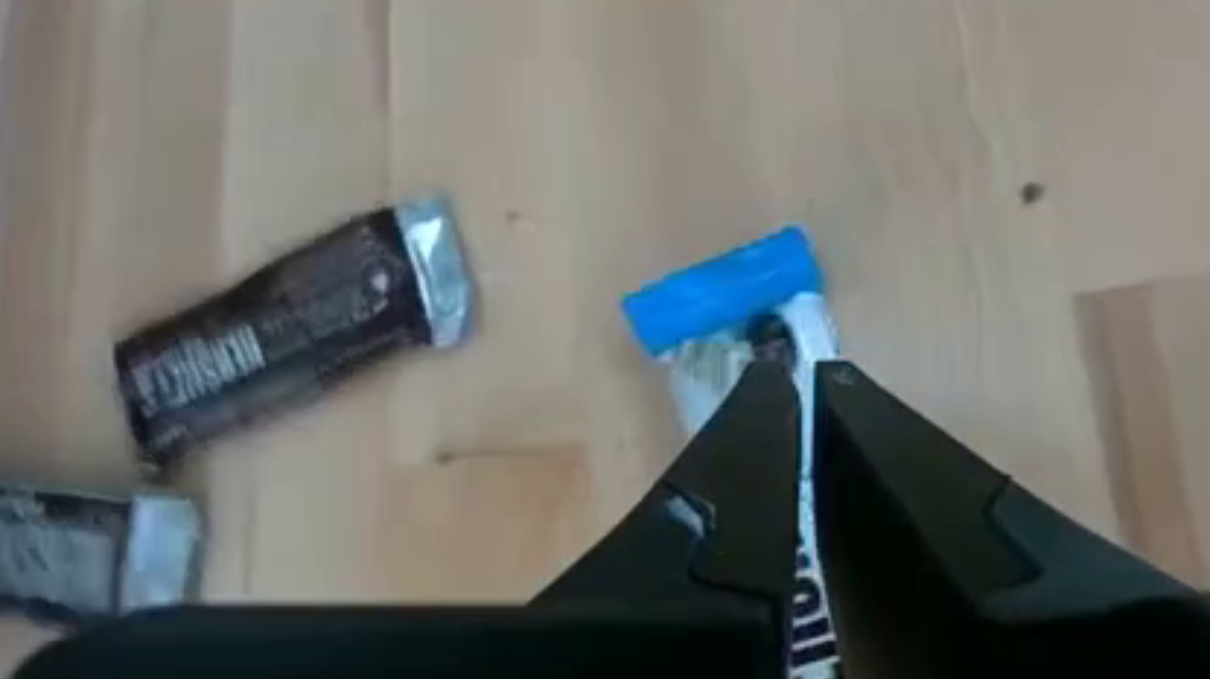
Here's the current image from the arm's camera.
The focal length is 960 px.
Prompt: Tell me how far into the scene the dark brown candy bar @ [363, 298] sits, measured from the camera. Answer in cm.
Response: About 18.7 centimeters.

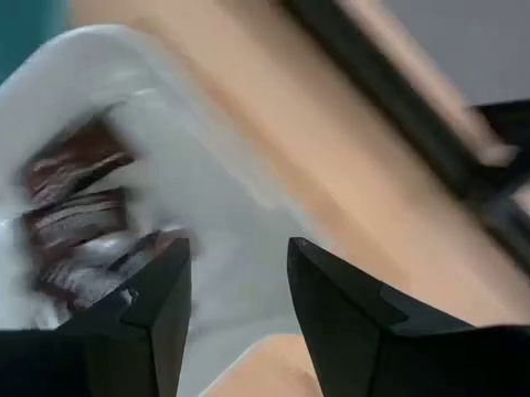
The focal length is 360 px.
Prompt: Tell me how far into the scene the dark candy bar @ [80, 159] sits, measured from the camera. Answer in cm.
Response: About 17.5 centimeters.

